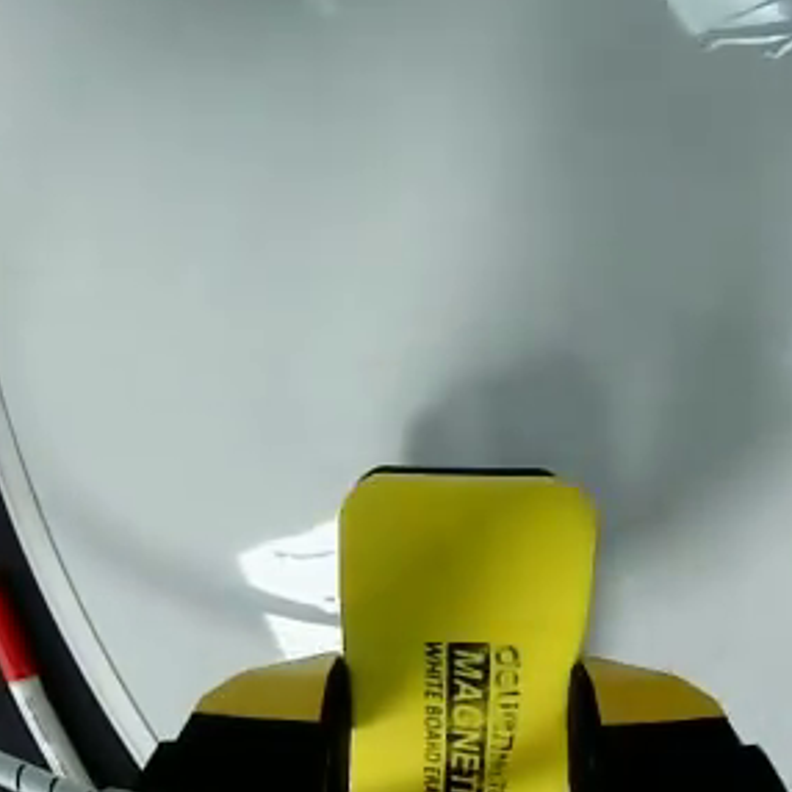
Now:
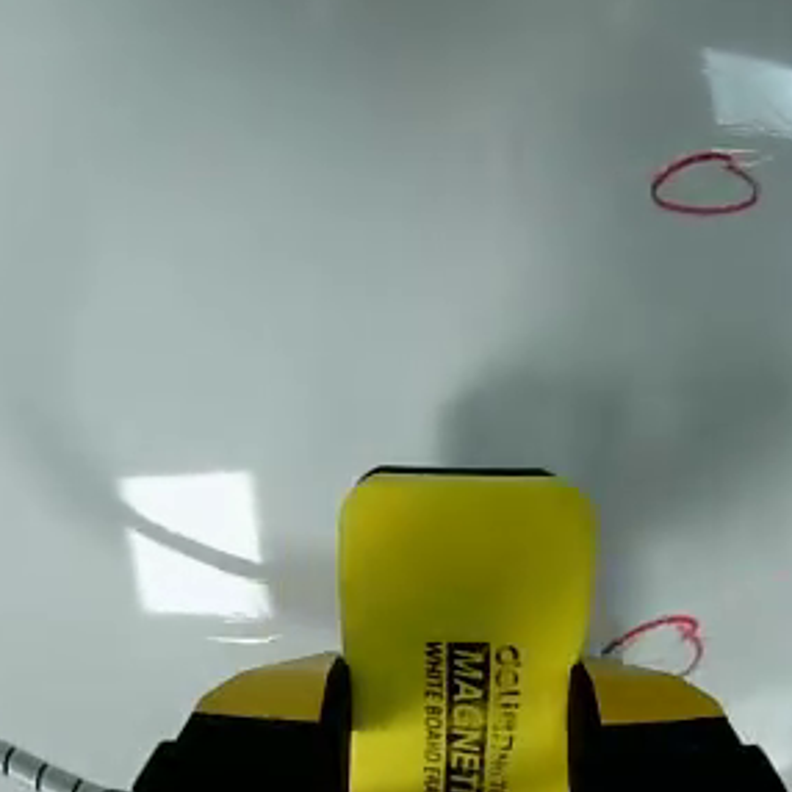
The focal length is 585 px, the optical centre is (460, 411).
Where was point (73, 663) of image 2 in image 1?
hidden
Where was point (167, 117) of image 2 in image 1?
out of view
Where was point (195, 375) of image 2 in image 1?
[563, 149]
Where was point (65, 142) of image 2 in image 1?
out of view
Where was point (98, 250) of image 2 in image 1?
[385, 66]
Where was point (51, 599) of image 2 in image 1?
hidden
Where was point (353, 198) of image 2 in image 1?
out of view
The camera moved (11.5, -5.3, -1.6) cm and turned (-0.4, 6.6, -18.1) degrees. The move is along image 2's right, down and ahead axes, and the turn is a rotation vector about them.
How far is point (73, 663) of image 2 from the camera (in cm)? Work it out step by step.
Match in image 1: hidden, so can't triangulate
Depth by eye ≈ 17.3 cm
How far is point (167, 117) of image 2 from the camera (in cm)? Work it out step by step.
Match in image 1: out of view, so can't triangulate
Depth by eye ≈ 16.1 cm
